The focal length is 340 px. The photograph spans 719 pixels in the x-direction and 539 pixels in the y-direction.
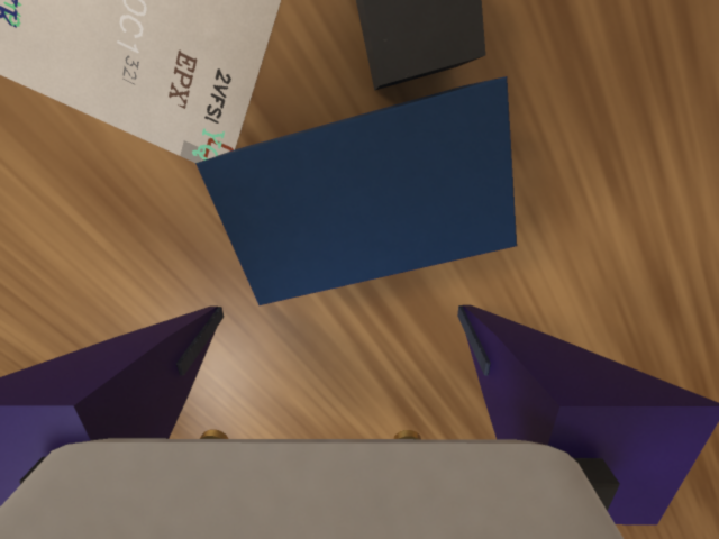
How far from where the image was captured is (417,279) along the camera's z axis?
144mm

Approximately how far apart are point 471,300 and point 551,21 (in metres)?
0.101

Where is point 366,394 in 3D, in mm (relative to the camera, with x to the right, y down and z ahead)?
(4, 63, 172)

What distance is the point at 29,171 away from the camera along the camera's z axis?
0.124 meters

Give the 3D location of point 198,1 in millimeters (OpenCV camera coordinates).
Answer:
(-49, -81, 103)

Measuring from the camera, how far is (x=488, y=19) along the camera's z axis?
0.106 m

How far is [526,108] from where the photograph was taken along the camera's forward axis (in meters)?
0.117

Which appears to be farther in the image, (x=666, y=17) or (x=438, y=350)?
(x=438, y=350)

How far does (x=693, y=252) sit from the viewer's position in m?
0.141

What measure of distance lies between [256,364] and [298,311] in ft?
0.121

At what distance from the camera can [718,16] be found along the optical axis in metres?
0.106

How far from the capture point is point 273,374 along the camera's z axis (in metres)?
0.166

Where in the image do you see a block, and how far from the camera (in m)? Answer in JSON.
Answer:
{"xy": [370, 193], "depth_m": 0.092}

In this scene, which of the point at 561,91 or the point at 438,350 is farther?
the point at 438,350

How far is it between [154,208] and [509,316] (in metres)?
0.154

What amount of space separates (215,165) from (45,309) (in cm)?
12.4

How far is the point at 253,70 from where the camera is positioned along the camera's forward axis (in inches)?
4.36
